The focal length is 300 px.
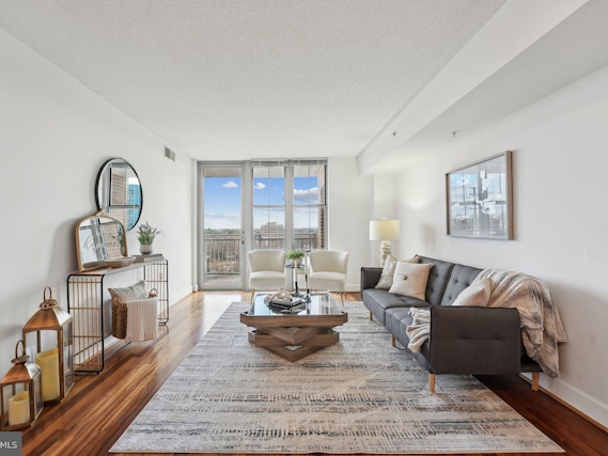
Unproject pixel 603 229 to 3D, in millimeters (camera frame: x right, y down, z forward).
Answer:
(1849, 7, 1975)

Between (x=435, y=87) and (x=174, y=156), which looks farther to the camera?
(x=174, y=156)

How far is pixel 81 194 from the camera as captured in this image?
2.76 m

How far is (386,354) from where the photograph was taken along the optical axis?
2963mm

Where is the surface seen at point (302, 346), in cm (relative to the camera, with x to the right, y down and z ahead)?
(-2, 114, 292)

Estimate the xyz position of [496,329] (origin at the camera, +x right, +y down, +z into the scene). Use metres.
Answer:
(1.33, 0.70, 2.17)

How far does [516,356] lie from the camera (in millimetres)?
2171

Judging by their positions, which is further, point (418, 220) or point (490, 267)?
point (418, 220)

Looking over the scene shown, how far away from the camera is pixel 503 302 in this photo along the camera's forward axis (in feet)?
7.65

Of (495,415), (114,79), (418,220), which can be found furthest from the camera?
(418,220)

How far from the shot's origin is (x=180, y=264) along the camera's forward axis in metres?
5.26

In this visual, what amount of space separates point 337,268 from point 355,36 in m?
3.65

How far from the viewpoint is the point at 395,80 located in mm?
2826

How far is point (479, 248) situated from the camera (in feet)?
10.4

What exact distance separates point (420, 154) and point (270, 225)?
3148 millimetres

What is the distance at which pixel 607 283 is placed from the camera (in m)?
1.95

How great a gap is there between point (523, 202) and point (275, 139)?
3.26m

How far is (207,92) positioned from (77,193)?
1.56m

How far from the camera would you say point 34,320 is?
1992mm

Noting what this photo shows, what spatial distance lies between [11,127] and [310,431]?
9.38 ft

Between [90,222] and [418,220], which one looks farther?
[418,220]

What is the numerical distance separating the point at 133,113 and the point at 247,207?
2.92m

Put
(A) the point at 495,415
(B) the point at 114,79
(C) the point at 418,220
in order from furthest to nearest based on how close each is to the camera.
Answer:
(C) the point at 418,220
(B) the point at 114,79
(A) the point at 495,415
